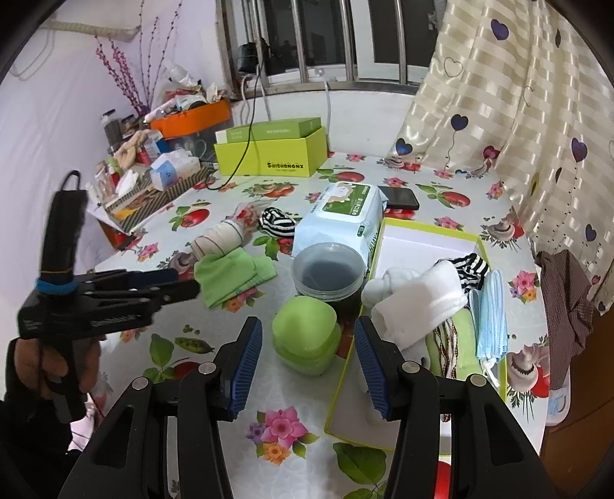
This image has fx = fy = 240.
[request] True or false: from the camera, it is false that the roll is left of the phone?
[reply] false
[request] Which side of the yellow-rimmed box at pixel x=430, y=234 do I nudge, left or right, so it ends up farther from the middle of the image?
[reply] left
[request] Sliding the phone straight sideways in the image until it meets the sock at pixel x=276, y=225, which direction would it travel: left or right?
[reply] left
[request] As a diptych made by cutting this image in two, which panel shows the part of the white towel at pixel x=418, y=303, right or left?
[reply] right
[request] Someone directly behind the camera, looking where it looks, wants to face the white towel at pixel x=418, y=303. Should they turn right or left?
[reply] right
